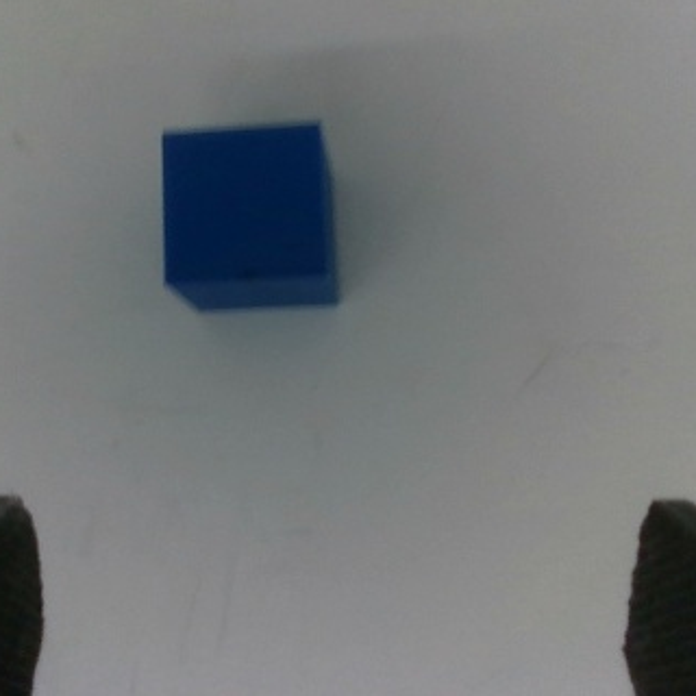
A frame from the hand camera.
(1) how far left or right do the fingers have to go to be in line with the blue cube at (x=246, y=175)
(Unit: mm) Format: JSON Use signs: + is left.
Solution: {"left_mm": 17}
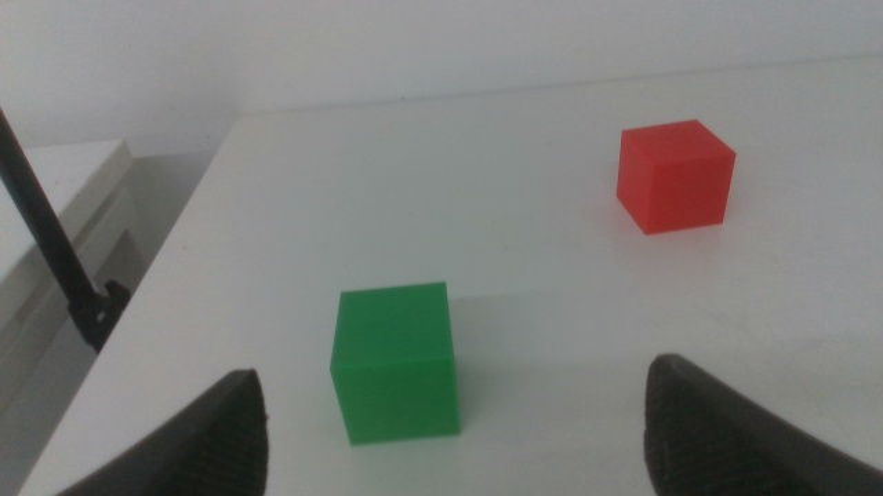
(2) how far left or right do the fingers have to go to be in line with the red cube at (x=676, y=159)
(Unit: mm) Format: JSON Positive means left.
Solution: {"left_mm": -135}
